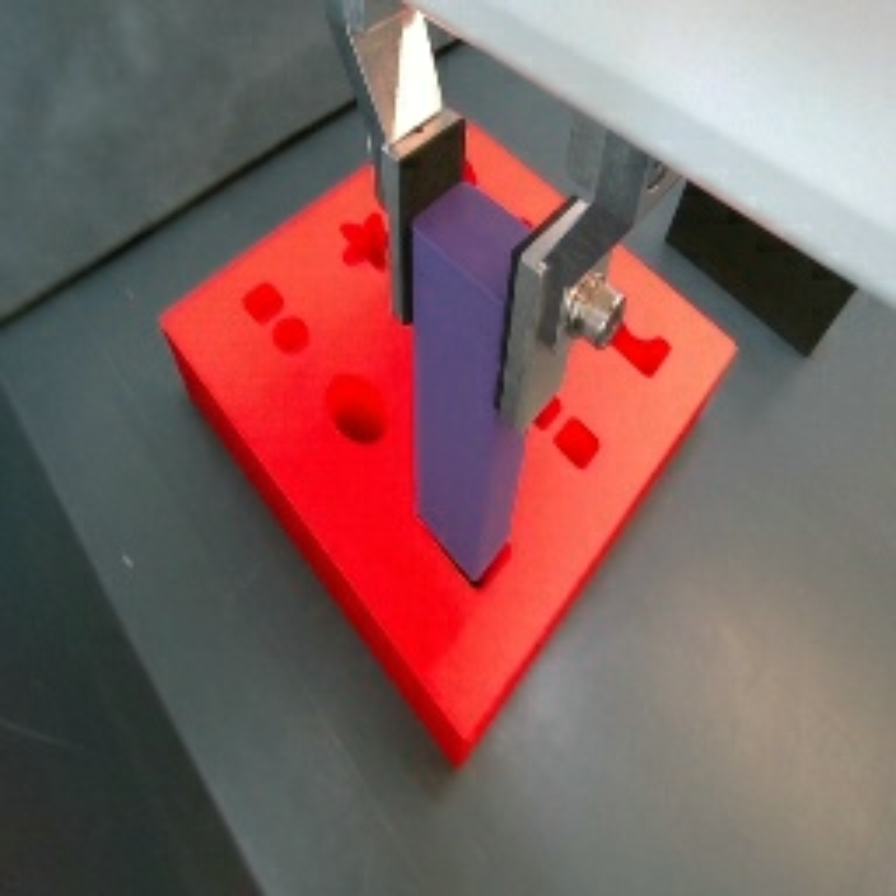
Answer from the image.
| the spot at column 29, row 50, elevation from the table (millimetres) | 80 |
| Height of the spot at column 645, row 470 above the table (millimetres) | 49 |
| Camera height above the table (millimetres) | 275 |
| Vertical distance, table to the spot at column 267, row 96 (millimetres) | 28 |
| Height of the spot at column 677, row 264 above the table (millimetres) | 0 |
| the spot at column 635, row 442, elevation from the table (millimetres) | 49 |
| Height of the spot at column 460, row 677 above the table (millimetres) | 48 |
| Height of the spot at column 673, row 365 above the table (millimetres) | 49 |
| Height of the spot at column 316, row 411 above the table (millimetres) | 49 |
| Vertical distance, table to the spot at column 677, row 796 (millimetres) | 0 |
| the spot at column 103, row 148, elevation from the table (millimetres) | 40 |
